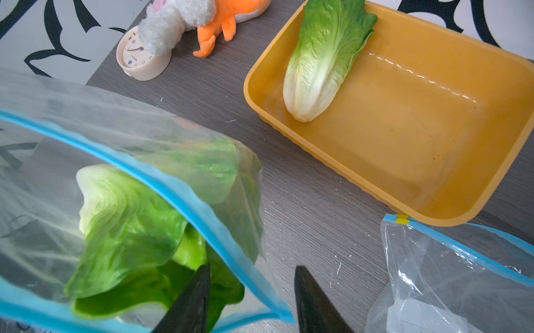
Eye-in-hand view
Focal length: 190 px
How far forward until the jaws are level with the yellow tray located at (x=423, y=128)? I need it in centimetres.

23.0 cm

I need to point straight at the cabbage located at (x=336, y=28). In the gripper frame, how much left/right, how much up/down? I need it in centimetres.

right by 10.8 cm; up by 13.4 cm

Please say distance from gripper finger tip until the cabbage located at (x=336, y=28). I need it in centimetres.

30.3 cm

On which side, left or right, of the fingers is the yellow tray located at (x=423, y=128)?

right

